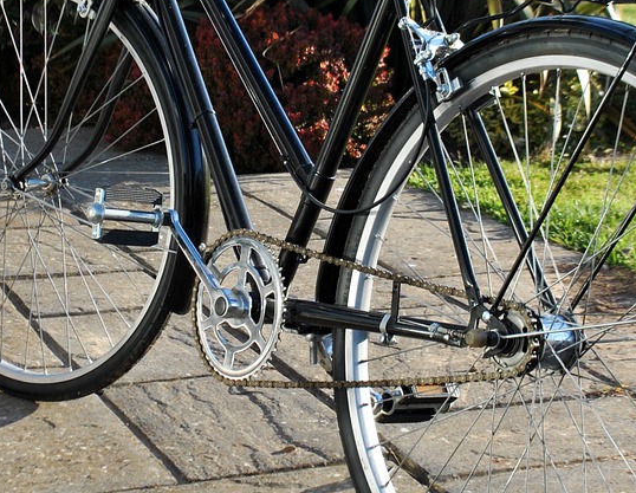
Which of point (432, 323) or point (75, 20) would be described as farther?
point (75, 20)

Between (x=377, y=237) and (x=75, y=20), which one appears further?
(x=75, y=20)

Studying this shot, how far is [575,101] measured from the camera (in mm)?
6055

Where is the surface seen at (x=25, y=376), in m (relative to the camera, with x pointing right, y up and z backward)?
(-0.64, -0.28, -3.32)

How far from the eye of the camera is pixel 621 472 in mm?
2933

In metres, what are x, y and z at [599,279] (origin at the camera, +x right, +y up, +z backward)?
(0.82, -0.09, -4.35)

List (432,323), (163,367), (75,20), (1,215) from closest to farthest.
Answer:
(432,323), (163,367), (1,215), (75,20)

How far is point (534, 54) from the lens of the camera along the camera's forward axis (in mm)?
2214

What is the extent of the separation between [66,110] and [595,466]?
52.0 inches

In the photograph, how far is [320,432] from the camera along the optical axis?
3203 mm

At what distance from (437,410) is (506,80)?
1.87 feet

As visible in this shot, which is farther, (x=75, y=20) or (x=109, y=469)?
(x=75, y=20)

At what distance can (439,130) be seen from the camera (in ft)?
7.80

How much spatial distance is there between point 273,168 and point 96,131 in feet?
7.99

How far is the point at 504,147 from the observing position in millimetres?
5831

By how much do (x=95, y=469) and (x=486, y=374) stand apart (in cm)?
100

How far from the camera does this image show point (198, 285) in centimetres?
291

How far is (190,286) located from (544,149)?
304cm

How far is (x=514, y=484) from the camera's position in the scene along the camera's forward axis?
2901 millimetres

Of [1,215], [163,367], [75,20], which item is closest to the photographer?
[163,367]

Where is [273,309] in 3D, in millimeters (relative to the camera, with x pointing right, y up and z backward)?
(-78, -110, -2675)

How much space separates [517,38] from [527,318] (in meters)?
0.42

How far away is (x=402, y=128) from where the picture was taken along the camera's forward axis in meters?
2.44
